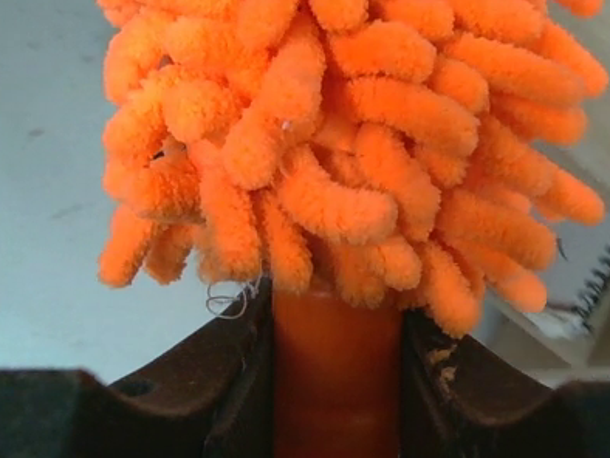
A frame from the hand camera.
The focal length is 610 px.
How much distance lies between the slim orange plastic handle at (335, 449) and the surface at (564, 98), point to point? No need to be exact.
About 7 centimeters.
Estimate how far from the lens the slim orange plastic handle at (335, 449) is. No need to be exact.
About 11 centimeters.
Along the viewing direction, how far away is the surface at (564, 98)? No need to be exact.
About 9 centimeters.
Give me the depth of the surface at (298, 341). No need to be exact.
About 10 centimeters.
